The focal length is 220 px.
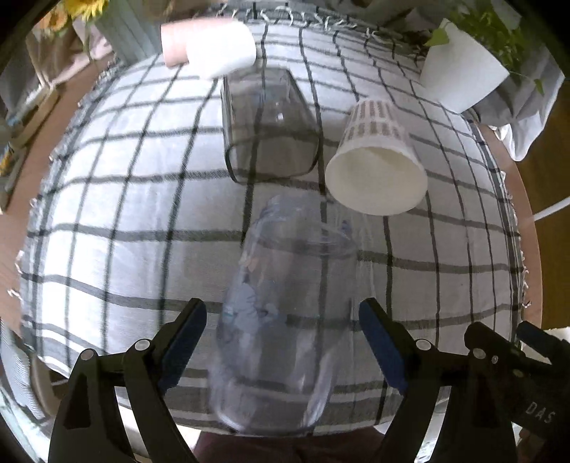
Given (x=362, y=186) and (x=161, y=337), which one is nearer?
(x=161, y=337)

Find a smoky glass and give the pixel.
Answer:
[271,125]

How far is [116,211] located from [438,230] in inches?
12.08

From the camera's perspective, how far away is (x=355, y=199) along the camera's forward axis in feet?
0.541

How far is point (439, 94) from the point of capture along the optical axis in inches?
9.63

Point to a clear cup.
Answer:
(285, 321)

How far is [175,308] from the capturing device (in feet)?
0.466

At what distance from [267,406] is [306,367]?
0.129ft

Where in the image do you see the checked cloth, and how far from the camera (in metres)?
(125, 214), 0.155 metres

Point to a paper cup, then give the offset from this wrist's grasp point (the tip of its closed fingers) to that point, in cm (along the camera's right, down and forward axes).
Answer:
(376, 160), offset (5.9, -8.5, -0.8)

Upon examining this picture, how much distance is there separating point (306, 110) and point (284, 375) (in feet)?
0.604

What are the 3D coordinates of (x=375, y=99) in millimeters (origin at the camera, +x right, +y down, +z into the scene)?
(84, -128, 154)

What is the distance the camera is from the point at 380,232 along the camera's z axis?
0.564 feet

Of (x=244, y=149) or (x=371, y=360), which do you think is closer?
(x=371, y=360)

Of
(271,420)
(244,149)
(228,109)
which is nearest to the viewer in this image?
(271,420)

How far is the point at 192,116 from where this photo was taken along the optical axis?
186mm

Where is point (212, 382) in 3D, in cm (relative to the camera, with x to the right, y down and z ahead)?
(-4.9, 9.9, 12.4)

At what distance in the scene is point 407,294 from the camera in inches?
6.31

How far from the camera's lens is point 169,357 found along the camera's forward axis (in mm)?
63

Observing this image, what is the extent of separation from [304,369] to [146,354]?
4.13 inches

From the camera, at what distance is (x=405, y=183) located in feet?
0.421
